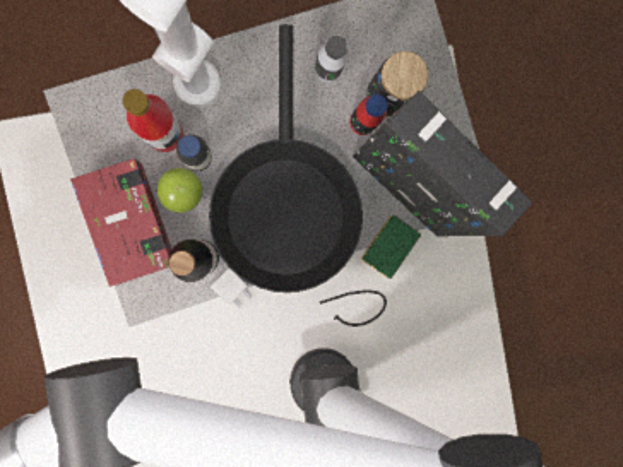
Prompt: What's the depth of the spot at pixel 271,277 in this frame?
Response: 39.1 in.

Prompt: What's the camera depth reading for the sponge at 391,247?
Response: Approximately 39.4 in.

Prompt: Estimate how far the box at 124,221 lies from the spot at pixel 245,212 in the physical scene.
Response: Approximately 7.4 in.

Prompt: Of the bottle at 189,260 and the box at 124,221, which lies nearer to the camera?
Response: The bottle is the nearer one.

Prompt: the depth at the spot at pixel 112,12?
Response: The depth is 66.5 in.

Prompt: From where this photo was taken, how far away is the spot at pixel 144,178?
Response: I'd say 38.0 in.

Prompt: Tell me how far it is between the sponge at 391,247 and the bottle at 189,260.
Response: About 14.3 in apart.

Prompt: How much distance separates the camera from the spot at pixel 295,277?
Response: That's 39.3 in.

